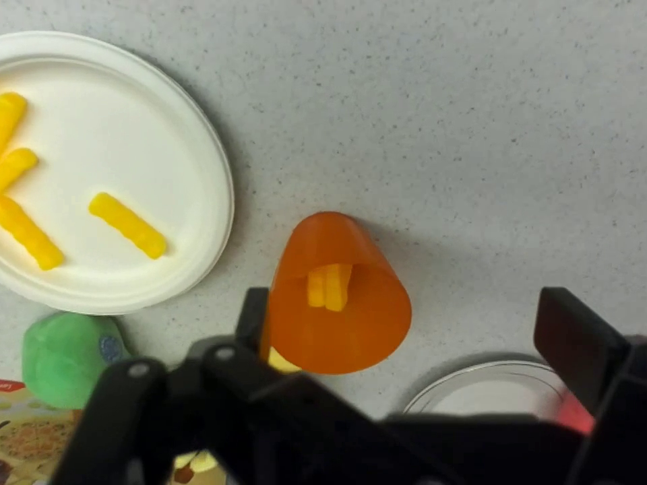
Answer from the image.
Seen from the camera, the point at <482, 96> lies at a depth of 29cm.
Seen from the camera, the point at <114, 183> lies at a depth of 29cm.
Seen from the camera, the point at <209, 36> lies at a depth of 26cm.
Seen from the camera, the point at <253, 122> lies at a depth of 29cm.
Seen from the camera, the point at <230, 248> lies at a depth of 33cm.
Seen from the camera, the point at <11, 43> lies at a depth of 24cm.
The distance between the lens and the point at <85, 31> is 26cm.
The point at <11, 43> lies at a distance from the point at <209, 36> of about 10cm.
